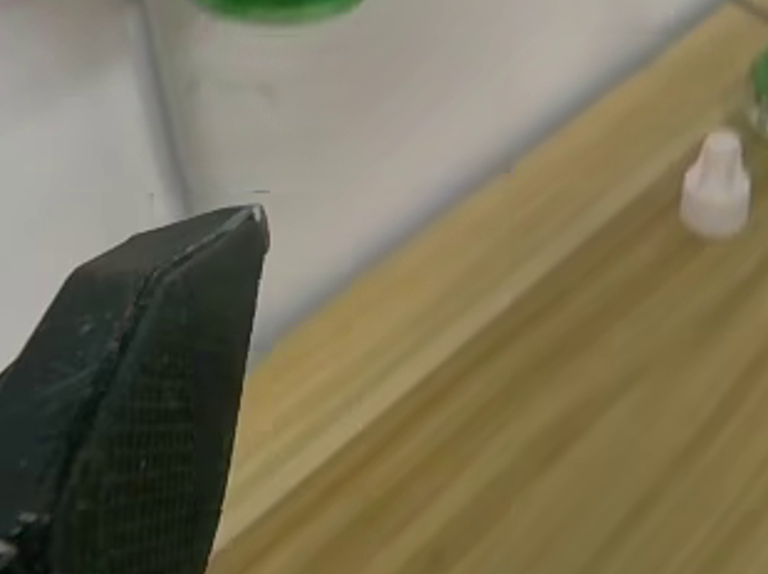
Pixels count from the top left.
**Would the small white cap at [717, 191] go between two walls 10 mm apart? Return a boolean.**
False

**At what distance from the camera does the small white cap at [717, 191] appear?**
381 mm.

